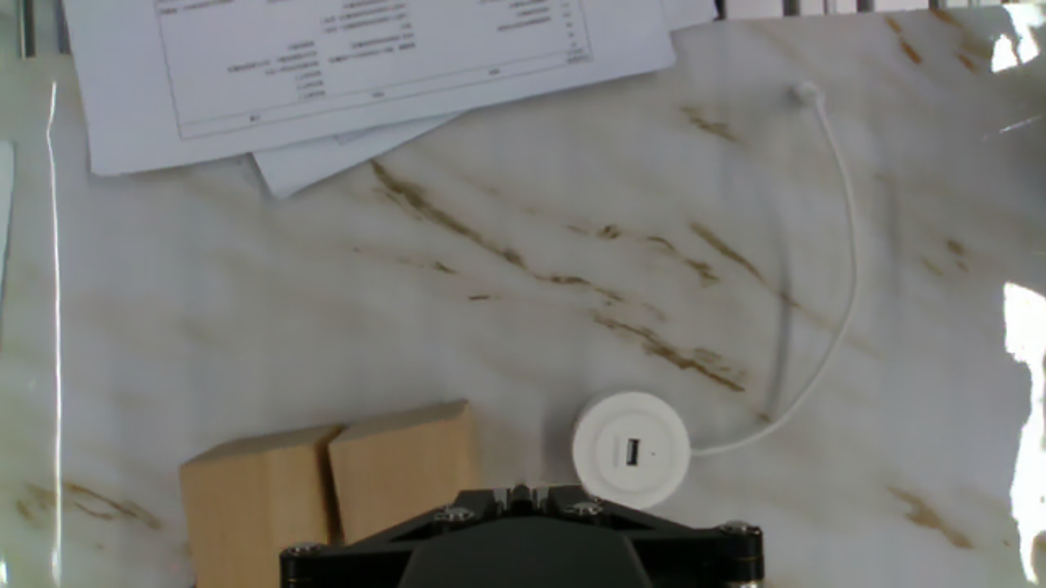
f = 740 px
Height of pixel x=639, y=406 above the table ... 0.018 meters.
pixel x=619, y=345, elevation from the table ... 0.000 meters.
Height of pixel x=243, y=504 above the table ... 0.061 meters.
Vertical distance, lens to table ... 0.389 meters.
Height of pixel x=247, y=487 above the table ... 0.061 meters.
